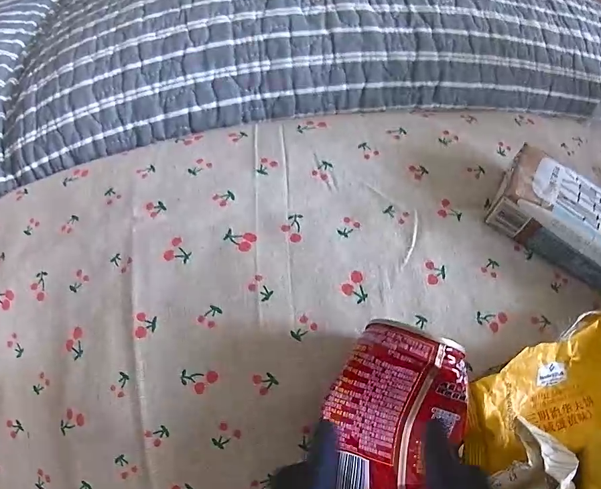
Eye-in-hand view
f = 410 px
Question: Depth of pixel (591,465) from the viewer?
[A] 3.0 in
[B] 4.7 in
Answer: [B] 4.7 in

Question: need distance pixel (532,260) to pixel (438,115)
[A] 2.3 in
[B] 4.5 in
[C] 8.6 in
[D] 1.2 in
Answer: [B] 4.5 in

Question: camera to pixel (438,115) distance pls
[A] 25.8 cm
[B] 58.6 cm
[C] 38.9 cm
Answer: [A] 25.8 cm

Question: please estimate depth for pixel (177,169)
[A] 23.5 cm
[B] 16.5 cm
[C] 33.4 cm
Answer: [A] 23.5 cm

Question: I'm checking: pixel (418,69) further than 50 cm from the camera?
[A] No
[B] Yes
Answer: [A] No

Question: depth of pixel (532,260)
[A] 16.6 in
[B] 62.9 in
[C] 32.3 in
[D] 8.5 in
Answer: [D] 8.5 in

